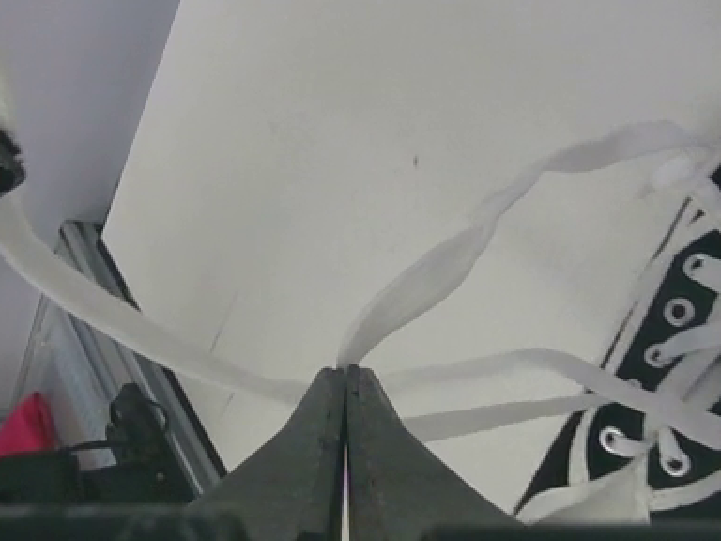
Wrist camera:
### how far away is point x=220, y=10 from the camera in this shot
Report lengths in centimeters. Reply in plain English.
The camera sees point x=220, y=10 at a depth of 53.4 cm.

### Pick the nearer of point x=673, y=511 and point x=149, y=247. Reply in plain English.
Between point x=673, y=511 and point x=149, y=247, the one that comes first in depth is point x=673, y=511.

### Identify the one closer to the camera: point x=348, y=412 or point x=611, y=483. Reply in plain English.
Of point x=348, y=412 and point x=611, y=483, the lower depth value goes to point x=348, y=412.

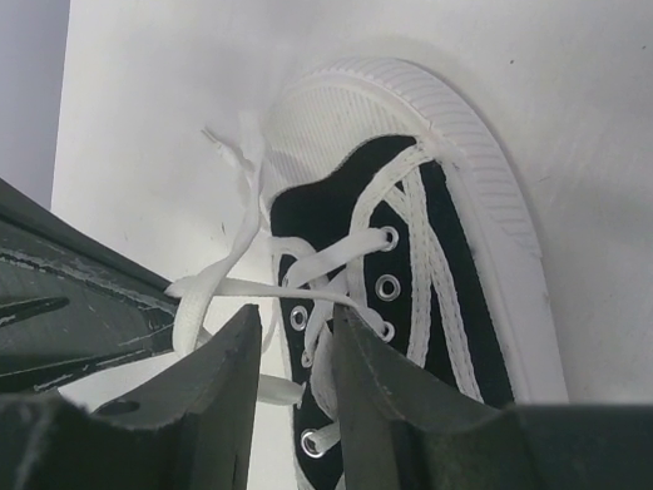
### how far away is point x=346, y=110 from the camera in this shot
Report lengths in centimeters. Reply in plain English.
The camera sees point x=346, y=110 at a depth of 17.6 cm.

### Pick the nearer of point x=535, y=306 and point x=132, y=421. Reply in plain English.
Between point x=535, y=306 and point x=132, y=421, the one that comes first in depth is point x=132, y=421.

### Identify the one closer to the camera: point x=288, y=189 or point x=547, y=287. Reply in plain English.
Of point x=288, y=189 and point x=547, y=287, the lower depth value goes to point x=547, y=287.

